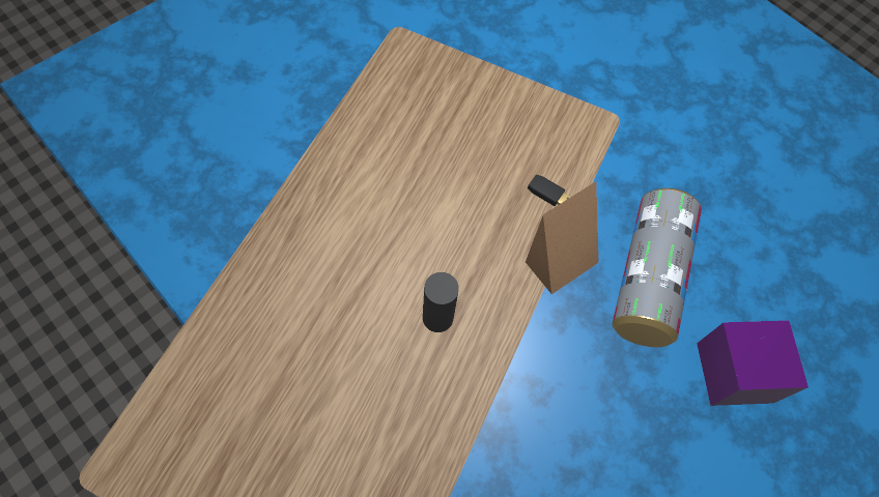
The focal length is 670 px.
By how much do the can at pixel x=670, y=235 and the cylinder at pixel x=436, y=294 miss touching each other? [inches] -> 5.2 in
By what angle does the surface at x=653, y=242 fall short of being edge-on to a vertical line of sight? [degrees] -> 60°
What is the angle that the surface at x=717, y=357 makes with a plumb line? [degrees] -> 0°
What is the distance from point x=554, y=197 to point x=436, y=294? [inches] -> 6.9 in
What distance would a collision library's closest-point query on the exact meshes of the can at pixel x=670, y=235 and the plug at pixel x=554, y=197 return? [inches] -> 2.3 in
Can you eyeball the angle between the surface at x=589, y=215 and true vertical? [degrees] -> 23°
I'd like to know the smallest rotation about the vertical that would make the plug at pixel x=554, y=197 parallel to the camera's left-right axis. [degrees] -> 35°
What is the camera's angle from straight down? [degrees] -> 26°
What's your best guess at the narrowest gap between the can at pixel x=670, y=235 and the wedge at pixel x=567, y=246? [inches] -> 1.0 in
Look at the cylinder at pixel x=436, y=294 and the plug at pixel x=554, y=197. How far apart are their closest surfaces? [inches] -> 5.5 in
